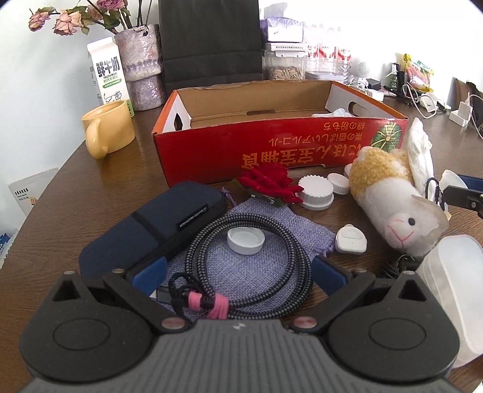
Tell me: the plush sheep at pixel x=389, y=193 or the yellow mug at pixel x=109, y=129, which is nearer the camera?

The plush sheep.

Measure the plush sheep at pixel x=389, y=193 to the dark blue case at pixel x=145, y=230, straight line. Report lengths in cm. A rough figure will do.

20 cm.

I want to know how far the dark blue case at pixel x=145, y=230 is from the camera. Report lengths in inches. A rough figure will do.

6 in.

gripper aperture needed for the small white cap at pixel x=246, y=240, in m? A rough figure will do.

0.03 m.

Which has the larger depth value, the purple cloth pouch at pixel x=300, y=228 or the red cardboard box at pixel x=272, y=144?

The red cardboard box.

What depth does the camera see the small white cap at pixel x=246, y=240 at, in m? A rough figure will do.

0.17 m.

